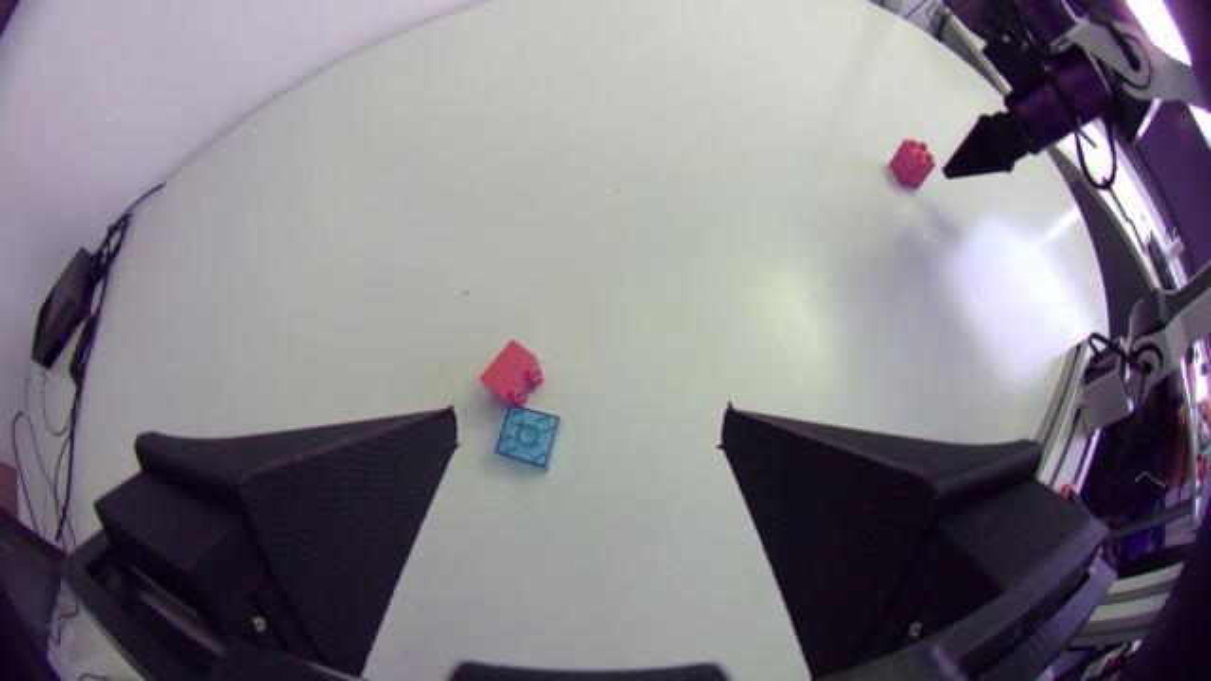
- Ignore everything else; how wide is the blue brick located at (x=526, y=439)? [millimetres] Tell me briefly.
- 32 millimeters, roughly.
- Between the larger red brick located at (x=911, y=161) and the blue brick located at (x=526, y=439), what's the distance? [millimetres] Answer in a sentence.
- It's about 433 millimeters.
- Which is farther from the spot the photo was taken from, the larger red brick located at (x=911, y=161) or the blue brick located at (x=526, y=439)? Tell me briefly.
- the larger red brick
